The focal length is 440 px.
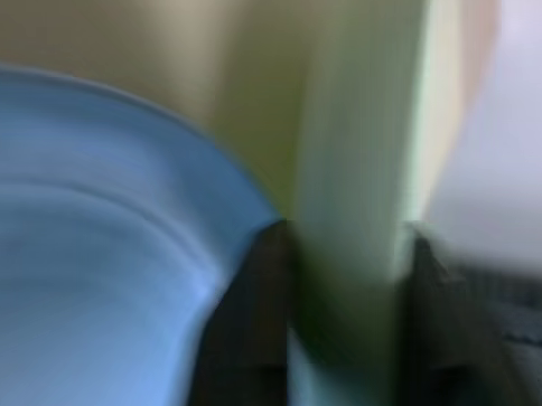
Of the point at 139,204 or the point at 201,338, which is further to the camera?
the point at 139,204

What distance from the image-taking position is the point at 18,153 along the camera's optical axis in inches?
3.97

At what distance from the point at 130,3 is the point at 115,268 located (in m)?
0.07

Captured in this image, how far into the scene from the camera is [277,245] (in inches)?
2.97

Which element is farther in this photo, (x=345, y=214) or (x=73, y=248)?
(x=73, y=248)

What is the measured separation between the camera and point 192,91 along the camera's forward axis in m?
0.15

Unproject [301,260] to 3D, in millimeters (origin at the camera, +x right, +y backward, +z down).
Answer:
(5, -77, 10)

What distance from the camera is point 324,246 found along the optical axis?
7.5cm

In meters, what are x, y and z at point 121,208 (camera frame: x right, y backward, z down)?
(-0.041, -0.122, 0.002)

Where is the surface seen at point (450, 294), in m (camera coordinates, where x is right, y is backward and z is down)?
(0.028, -0.067, 0.014)

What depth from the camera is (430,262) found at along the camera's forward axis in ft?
0.24

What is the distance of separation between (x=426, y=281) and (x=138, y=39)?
0.10m

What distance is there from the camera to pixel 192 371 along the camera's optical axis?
0.201ft

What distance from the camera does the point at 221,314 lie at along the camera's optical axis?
66 mm

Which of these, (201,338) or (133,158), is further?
(133,158)

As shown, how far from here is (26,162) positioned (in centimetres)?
10.2

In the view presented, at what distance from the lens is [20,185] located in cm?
10.3

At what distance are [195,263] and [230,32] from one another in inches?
3.25

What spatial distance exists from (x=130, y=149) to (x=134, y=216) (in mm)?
21

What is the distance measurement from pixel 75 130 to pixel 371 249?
7.7cm
